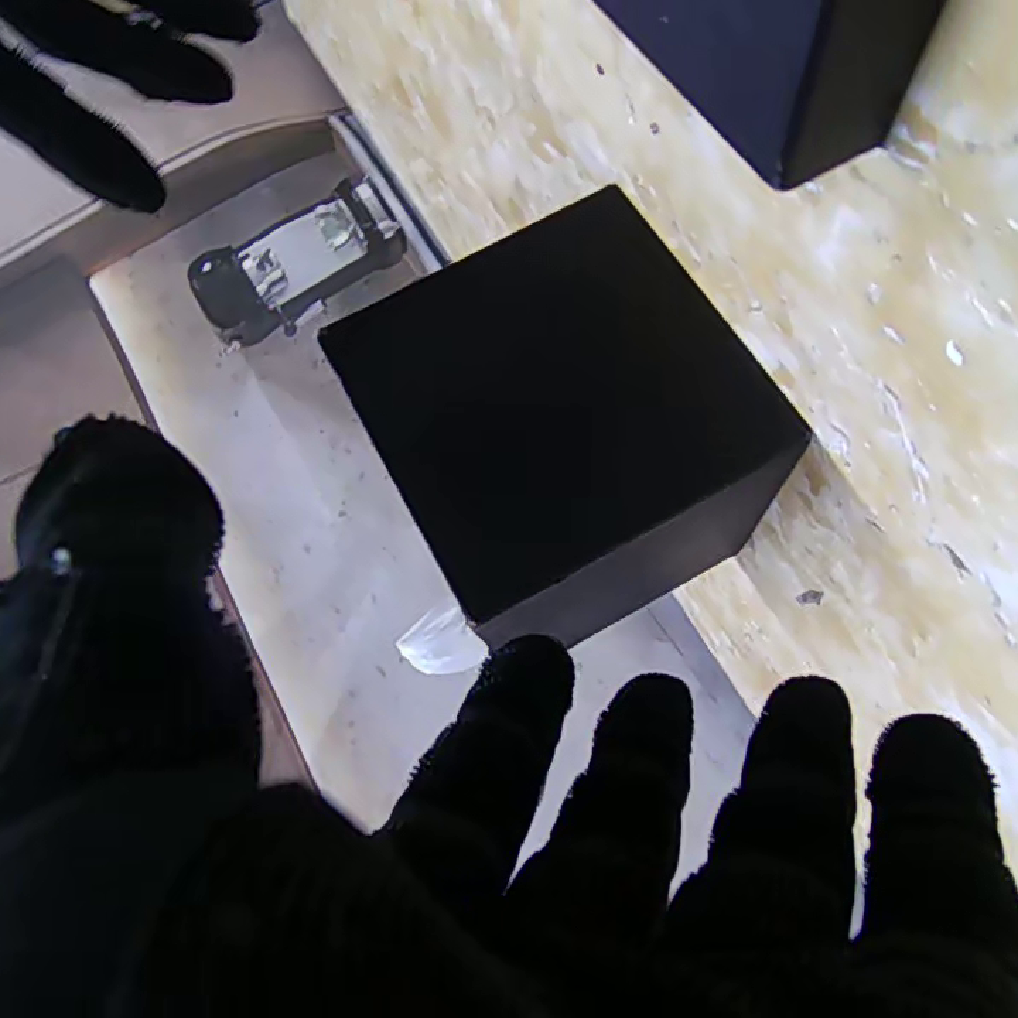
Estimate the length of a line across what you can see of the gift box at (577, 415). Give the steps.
Actual span ~ 14.7 cm
Edges: (407, 509), (734, 330)
Apparent span = sqrt((734 - 407)**2 + (509 - 330)**2) = 373 px
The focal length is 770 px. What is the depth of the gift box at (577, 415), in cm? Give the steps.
Distance from the camera = focal length * actual span / apparent span = 770 * 14.7 / 373 = 30.3 cm
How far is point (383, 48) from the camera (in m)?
0.569
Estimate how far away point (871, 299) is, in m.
0.225
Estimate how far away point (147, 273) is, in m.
0.820
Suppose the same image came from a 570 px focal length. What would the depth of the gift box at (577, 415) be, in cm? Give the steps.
Distance from the camera = focal length * actual span / apparent span = 570 * 14.7 / 373 = 22.5 cm
